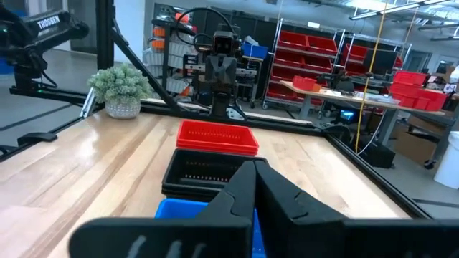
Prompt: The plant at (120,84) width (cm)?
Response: Something like 13.2 centimetres.

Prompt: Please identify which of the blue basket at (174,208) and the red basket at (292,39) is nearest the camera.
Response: The blue basket is closer to the camera.

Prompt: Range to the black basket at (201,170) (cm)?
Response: Its depth is about 39.6 centimetres.

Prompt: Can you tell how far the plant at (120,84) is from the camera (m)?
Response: Approximately 0.588 metres.

